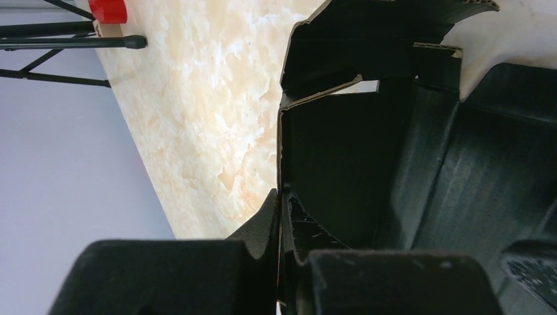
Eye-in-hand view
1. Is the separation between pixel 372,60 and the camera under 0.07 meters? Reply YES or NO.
NO
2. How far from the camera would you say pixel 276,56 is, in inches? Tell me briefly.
The depth of pixel 276,56 is 9.0 inches.
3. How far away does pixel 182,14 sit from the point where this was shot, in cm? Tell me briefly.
Pixel 182,14 appears at a camera distance of 30.8 centimeters.
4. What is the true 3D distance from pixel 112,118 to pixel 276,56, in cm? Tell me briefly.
The distance separating pixel 112,118 and pixel 276,56 is roughly 54.0 centimeters.
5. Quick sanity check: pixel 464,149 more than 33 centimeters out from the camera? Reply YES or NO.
NO
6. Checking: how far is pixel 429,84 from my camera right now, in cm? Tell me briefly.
In this image, the depth of pixel 429,84 is roughly 15.2 centimeters.
